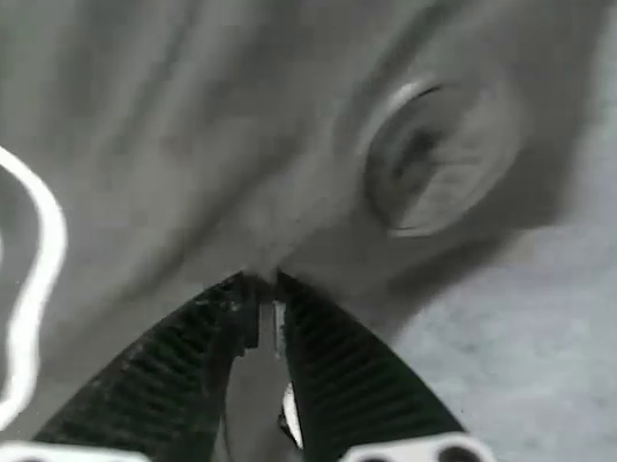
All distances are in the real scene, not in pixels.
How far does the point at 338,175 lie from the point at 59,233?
0.069 meters

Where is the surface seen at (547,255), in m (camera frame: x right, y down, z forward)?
(0.056, 0.006, 0.125)

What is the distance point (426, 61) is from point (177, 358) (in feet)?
0.243

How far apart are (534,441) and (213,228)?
0.124 meters

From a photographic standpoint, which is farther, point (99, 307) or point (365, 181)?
point (99, 307)

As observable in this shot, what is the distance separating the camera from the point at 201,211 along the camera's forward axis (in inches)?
4.73

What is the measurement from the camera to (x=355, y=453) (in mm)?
77

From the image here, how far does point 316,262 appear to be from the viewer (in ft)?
0.419

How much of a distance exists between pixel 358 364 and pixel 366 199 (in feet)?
0.121

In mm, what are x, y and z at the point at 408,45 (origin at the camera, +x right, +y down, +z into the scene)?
(19, -35, 99)

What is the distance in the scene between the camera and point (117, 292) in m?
0.134

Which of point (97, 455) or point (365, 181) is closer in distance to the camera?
point (97, 455)

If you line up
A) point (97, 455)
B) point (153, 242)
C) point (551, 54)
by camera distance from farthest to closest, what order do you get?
1. point (153, 242)
2. point (551, 54)
3. point (97, 455)

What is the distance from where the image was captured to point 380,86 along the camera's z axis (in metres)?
0.104

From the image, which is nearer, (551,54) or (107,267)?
(551,54)

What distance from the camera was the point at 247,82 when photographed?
10.4 centimetres

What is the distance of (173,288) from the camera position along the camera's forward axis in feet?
0.440

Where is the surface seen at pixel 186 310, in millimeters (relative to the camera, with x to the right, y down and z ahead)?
(-27, 17, 114)

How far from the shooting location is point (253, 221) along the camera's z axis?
0.123 metres

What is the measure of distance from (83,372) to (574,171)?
0.459ft

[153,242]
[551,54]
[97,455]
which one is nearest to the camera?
[97,455]

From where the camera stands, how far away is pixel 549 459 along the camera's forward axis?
17.5cm

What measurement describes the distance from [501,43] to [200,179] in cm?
6.6
